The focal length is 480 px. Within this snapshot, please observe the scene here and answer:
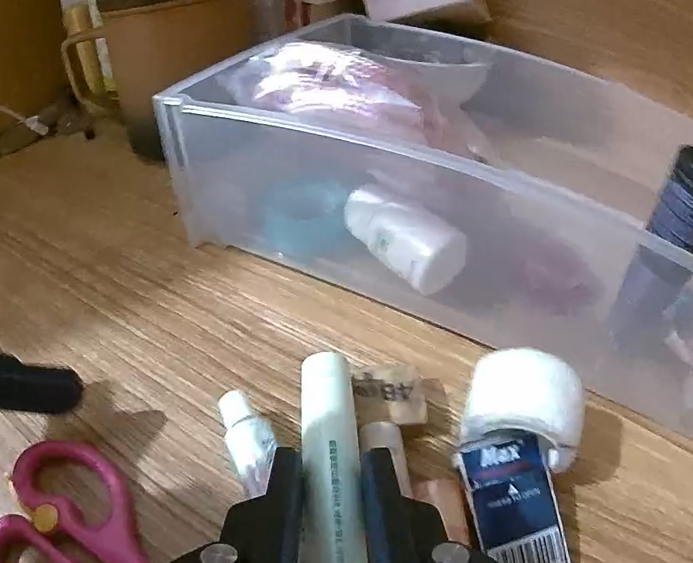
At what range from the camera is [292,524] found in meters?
0.085

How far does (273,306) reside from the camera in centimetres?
19.4

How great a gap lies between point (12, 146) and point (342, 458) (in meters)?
0.385

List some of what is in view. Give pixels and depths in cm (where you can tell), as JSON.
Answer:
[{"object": "pinkish tube", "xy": [397, 451]}, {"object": "blue Max box", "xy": [513, 506], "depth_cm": 11.9}, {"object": "white bottle", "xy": [406, 239], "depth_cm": 16.5}, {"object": "small white tube", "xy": [246, 442], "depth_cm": 13.0}, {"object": "dark bottle", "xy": [676, 242]}, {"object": "white roll", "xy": [525, 405], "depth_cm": 12.1}]

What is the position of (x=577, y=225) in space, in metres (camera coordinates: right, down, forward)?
(0.067, -0.018, 0.127)

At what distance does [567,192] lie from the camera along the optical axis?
0.273 meters

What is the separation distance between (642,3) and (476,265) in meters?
0.274

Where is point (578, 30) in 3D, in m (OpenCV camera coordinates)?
(0.171, -0.191, 0.290)

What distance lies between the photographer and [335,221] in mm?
176

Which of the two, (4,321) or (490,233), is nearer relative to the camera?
(490,233)

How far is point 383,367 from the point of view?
0.161m

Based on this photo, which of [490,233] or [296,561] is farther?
[490,233]

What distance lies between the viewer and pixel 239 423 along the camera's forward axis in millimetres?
135

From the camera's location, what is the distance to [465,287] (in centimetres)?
16.7

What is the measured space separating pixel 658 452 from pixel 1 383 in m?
0.230

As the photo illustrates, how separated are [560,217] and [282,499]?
10.5cm

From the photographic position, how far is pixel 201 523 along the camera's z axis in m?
0.127

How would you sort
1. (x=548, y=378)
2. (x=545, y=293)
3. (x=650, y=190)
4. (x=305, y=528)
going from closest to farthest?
(x=305, y=528), (x=548, y=378), (x=545, y=293), (x=650, y=190)
